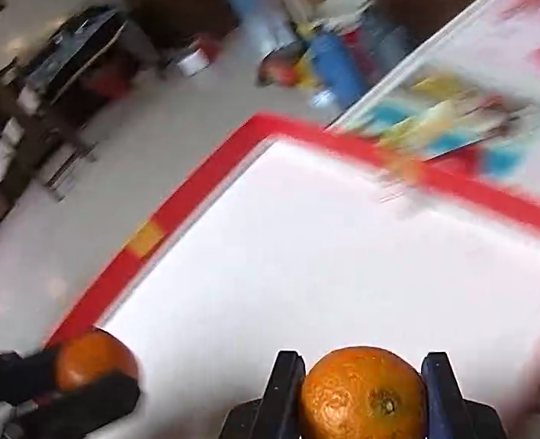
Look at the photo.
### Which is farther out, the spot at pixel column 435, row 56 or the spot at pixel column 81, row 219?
spot at pixel column 81, row 219

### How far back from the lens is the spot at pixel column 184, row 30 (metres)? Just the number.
3.76

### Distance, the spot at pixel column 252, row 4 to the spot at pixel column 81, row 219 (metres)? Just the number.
2.35

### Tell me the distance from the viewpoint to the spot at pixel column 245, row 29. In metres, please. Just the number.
3.37

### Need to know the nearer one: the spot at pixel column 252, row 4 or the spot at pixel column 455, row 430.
spot at pixel column 455, row 430

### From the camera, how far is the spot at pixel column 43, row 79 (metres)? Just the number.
3.19

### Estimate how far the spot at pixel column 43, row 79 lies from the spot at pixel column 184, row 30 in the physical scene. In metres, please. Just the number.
1.27

